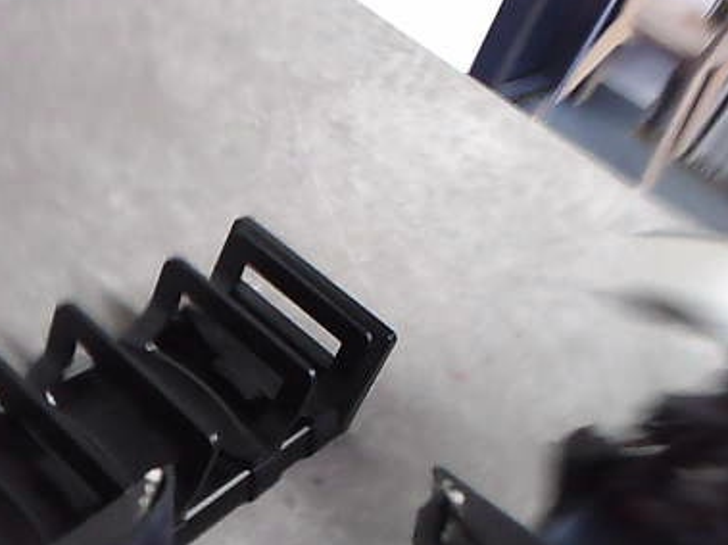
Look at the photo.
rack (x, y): <191, 380>
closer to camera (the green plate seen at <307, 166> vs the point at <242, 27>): not in this picture
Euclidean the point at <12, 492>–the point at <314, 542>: 6.0 in
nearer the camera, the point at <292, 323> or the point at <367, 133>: the point at <292, 323>
